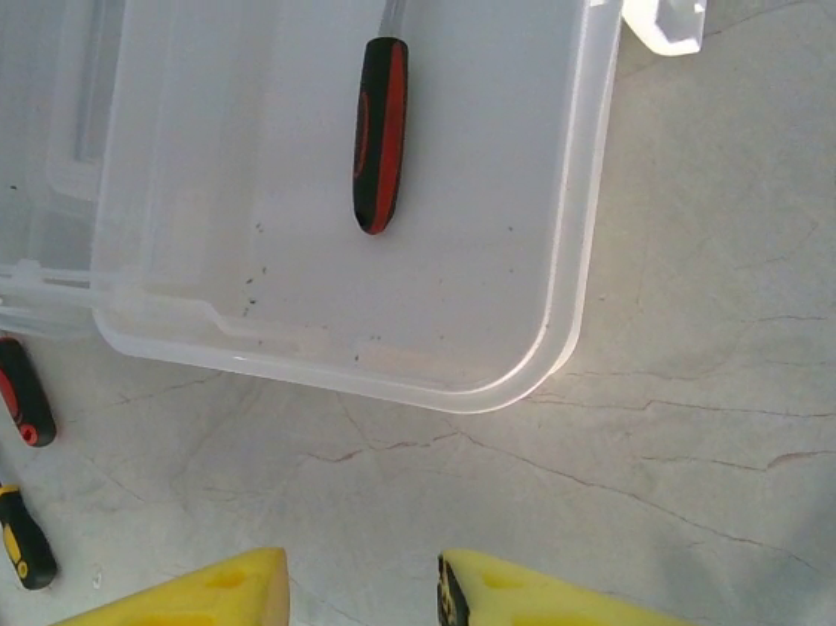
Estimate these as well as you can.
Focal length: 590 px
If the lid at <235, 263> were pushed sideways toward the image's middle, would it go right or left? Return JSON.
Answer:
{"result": "right"}
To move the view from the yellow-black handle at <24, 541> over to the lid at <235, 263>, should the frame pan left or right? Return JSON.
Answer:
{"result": "right"}
